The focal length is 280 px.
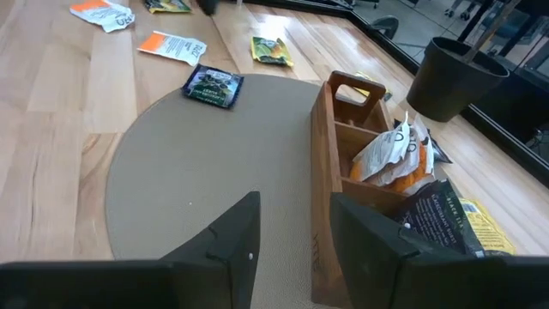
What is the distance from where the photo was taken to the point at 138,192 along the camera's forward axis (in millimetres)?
225

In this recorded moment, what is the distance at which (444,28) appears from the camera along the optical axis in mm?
4588

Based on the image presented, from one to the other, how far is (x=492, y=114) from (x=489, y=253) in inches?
92.21

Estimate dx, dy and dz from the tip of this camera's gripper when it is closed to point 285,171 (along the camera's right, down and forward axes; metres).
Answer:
(0.002, -0.003, 0.176)

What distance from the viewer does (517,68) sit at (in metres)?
2.029

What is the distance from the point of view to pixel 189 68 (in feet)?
1.225

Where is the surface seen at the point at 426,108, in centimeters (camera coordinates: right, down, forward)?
(25.1, -7.7, 45.0)

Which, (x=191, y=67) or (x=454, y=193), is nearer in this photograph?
(x=454, y=193)

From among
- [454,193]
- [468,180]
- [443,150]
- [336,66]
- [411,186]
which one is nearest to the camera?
[454,193]

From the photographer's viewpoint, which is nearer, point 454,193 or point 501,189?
point 454,193

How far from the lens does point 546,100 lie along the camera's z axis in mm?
1816

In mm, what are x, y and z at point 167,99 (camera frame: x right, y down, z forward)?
(-120, -65, 317)

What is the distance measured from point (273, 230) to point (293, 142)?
0.395ft

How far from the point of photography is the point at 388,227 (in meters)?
0.075

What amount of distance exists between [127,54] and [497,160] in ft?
1.798

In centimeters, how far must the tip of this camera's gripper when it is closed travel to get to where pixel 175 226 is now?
13.9

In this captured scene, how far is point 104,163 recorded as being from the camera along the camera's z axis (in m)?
0.237

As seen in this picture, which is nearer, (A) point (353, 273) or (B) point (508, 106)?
(A) point (353, 273)

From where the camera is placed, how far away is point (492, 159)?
16.42 inches

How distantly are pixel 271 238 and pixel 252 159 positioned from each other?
0.290ft

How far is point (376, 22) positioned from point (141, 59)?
558 millimetres

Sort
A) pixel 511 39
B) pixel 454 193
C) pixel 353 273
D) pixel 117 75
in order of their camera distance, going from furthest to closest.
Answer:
pixel 511 39
pixel 117 75
pixel 454 193
pixel 353 273

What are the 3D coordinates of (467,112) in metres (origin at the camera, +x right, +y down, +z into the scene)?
(0.345, -0.078, 0.488)

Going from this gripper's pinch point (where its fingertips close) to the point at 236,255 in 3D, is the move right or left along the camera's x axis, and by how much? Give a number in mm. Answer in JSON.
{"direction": "left", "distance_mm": 18}

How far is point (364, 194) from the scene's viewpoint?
9.17 inches

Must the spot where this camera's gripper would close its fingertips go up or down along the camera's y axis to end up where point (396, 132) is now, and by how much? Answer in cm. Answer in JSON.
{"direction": "up", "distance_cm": 3.9}

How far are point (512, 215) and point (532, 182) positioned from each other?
0.376ft
